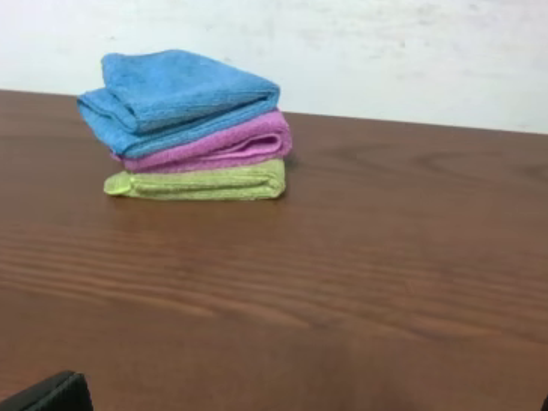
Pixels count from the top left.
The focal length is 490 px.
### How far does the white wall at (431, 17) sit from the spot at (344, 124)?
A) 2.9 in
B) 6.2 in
B)

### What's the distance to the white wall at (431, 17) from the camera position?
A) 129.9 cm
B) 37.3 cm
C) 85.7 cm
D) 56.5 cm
D)

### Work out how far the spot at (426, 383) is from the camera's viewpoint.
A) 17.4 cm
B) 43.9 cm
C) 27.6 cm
C)

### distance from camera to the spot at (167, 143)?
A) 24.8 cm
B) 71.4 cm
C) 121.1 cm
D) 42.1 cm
D)

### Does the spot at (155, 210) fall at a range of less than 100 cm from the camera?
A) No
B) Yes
B)

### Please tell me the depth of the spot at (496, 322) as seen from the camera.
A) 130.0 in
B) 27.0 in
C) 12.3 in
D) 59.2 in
C)

